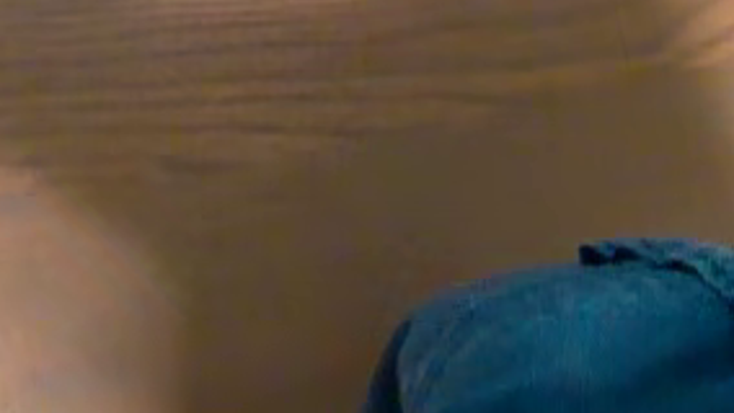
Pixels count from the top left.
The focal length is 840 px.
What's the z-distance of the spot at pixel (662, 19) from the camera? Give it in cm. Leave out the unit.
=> 56.7
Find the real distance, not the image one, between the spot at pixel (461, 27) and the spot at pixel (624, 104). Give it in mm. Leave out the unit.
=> 119
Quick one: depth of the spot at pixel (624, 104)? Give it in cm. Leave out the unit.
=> 53.6
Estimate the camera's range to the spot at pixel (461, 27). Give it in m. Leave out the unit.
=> 0.502
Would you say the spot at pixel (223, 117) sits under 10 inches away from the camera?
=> No.
